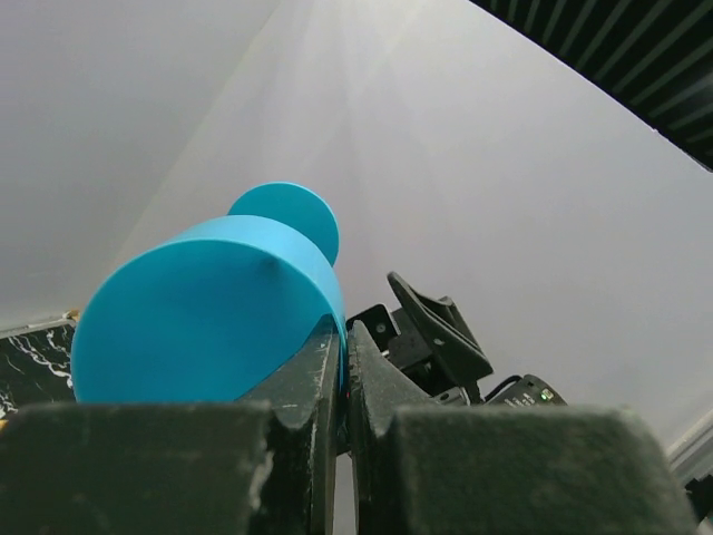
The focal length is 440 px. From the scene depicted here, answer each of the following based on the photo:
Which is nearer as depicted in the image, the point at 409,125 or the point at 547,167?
the point at 547,167

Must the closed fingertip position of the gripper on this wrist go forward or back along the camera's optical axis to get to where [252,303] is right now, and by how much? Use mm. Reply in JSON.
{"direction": "forward", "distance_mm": 21}

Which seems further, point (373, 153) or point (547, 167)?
point (373, 153)

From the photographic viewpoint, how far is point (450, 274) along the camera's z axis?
2.443 ft

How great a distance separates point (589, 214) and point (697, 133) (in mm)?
3189

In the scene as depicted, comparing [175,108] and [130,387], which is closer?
[130,387]

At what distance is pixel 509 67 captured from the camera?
2.230 feet

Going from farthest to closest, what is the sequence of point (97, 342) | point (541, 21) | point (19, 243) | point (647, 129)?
point (541, 21)
point (19, 243)
point (647, 129)
point (97, 342)

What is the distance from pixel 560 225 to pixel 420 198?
228 mm

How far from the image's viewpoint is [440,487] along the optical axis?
3.0 cm

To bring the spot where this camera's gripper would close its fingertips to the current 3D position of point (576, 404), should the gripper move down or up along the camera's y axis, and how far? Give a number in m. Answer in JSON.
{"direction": "down", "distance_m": 0.205}

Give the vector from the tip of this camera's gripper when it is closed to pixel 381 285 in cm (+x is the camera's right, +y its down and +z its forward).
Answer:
(6.1, 0.9, 62.9)

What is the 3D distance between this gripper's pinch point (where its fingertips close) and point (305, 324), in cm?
2.6

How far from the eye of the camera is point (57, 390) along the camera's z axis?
769 millimetres

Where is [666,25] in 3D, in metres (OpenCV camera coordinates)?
(1.759, -1.354, 2.383)

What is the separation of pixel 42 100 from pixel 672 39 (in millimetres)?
3087

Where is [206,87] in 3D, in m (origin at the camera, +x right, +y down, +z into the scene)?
(-0.271, -0.349, 0.828)

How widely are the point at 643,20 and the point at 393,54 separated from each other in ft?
8.473

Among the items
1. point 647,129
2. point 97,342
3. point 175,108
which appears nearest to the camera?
point 97,342

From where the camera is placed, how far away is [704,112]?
2773 mm

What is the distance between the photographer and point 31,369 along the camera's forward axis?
0.771 metres

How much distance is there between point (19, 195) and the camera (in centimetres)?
66.5

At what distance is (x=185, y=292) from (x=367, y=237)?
2.064ft

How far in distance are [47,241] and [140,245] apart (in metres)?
0.192

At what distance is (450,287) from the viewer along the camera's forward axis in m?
0.748

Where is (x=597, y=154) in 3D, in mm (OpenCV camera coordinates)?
(382, -177, 662)

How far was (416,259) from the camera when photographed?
0.756 metres
